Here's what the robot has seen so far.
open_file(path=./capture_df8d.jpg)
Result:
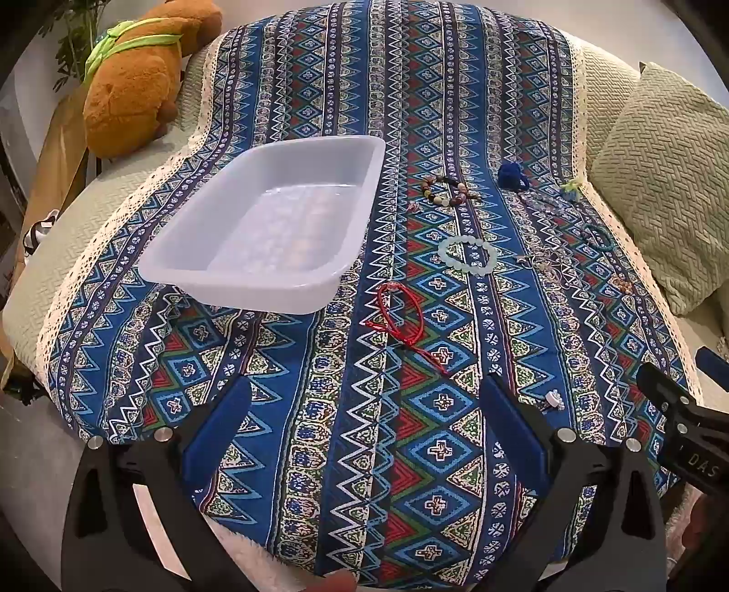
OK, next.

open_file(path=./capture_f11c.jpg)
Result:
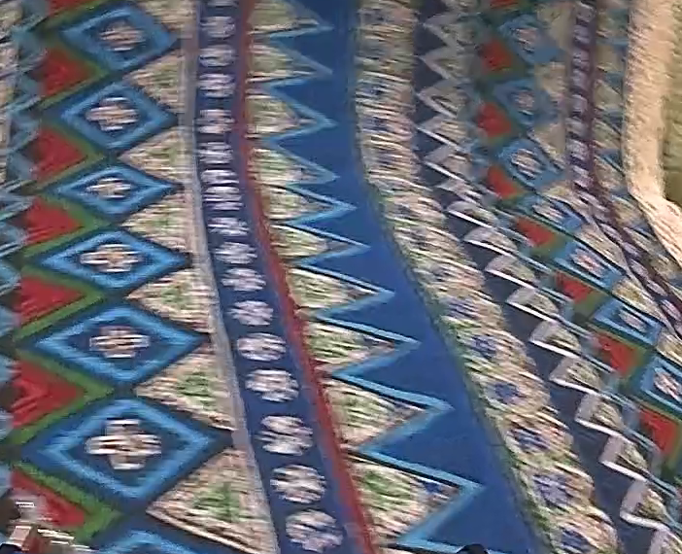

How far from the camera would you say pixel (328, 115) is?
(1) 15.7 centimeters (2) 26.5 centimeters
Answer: (2)
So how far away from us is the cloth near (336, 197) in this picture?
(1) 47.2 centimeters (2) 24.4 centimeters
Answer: (2)
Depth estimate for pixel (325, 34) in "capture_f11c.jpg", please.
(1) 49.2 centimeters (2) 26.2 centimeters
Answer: (2)
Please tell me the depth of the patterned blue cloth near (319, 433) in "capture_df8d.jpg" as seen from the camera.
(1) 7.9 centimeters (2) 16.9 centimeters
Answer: (2)
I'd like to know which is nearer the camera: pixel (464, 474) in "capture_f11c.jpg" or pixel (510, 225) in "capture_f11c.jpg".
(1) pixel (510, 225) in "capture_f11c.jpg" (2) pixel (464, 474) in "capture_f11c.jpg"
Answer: (2)
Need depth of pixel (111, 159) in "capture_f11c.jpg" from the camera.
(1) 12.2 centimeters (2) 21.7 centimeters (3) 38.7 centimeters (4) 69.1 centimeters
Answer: (2)
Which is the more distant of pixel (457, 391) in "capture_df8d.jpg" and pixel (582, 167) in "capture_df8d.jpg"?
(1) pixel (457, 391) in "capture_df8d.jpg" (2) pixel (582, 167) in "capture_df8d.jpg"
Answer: (2)
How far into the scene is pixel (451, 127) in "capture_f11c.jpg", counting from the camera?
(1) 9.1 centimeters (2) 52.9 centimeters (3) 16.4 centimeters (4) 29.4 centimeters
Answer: (4)
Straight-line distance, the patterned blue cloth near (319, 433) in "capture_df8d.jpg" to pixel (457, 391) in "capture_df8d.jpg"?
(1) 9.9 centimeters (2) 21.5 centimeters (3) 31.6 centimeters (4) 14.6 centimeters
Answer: (1)
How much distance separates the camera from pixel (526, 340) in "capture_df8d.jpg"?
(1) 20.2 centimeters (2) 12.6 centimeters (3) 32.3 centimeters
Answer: (1)
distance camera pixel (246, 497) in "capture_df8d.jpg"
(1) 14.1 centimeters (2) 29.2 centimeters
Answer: (1)
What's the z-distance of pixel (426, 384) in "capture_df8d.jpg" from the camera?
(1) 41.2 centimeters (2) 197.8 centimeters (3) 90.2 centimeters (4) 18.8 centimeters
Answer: (4)
